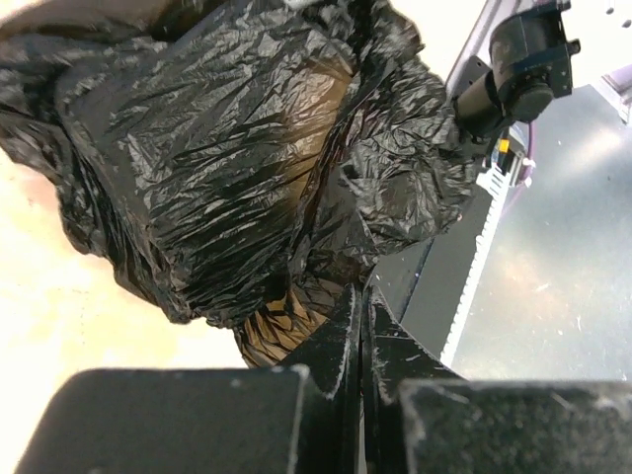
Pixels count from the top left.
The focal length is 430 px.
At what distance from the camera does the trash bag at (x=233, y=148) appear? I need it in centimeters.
18.0
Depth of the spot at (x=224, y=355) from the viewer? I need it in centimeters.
33.3
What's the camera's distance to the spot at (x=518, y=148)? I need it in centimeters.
52.6
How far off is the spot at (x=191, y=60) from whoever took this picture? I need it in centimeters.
17.4
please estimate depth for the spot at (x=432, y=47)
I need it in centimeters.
52.1
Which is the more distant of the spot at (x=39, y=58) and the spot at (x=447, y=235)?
spot at (x=447, y=235)
